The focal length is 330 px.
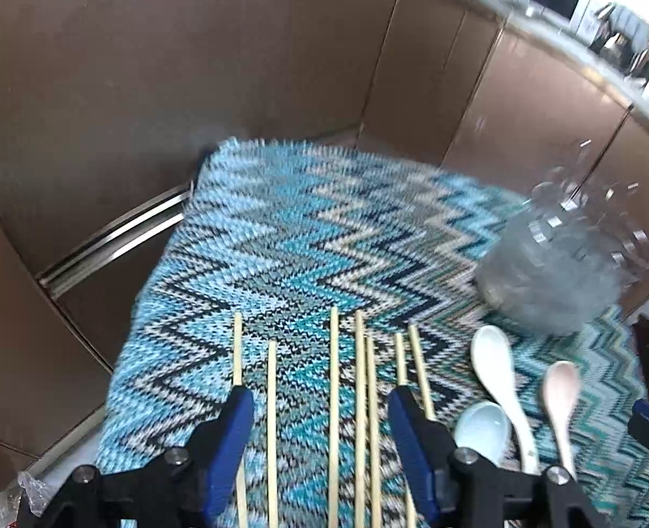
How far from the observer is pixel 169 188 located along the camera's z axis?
34.3 cm

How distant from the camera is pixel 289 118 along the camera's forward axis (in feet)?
1.386

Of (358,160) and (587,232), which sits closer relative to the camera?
(587,232)

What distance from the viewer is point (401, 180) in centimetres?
38.6

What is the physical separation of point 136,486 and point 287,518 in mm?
147

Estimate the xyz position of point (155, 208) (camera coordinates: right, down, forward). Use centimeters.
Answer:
(-19.5, -6.9, 34.3)

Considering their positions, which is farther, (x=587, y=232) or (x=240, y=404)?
(x=587, y=232)

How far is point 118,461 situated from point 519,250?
0.344 m

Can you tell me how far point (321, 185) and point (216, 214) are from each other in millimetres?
119

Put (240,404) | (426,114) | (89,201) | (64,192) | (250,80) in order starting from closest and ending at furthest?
(240,404) < (64,192) < (89,201) < (250,80) < (426,114)

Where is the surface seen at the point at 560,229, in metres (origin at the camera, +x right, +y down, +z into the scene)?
(0.184, -0.033, 0.208)

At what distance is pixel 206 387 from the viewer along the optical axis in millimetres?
204

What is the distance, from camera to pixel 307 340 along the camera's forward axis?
0.241 meters

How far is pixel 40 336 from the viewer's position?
275mm

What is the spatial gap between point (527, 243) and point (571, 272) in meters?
0.045

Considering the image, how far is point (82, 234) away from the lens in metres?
0.276

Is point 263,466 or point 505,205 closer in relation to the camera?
point 263,466

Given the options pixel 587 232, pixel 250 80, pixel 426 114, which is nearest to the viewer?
pixel 587 232

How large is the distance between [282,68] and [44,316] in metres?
0.401

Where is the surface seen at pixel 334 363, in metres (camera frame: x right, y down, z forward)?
(0.008, 0.072, 0.232)

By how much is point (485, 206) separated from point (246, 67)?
1.105 feet

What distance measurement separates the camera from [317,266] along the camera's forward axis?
286 mm

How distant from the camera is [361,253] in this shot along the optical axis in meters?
0.304
